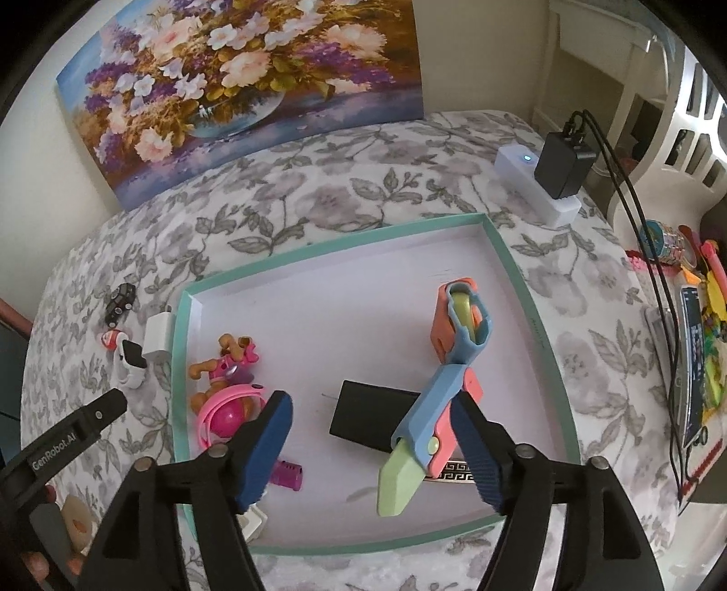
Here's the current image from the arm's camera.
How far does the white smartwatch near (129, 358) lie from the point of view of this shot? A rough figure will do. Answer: ~0.21 m
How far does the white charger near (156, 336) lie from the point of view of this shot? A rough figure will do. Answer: ~0.22 m
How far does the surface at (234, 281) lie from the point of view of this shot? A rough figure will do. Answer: ~0.24 m
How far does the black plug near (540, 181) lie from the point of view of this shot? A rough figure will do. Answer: ~0.23 m
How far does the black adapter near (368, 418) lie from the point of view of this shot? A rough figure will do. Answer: ~0.17 m
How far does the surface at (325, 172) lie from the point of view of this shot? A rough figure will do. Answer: ~0.31 m
